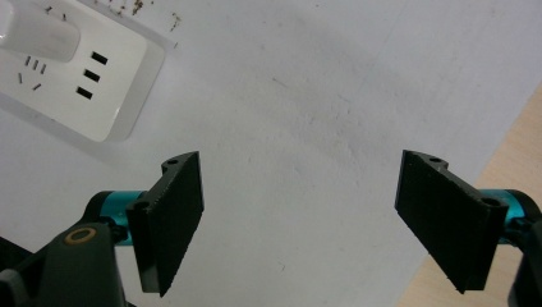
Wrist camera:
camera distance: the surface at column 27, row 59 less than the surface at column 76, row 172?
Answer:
yep
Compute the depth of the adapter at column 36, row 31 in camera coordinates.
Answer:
Approximately 18 centimetres.
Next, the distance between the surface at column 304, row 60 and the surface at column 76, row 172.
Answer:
Approximately 22 centimetres.
